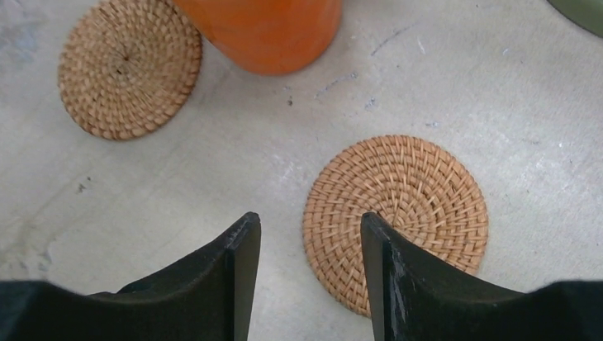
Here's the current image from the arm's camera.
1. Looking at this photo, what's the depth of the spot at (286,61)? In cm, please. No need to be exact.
21
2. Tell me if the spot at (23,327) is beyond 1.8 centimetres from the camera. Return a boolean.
true
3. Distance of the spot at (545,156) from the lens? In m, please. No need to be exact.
0.19
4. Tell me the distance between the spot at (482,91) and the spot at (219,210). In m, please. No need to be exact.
0.17
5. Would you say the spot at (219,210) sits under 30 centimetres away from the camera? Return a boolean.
true
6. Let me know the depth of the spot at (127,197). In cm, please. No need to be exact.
23
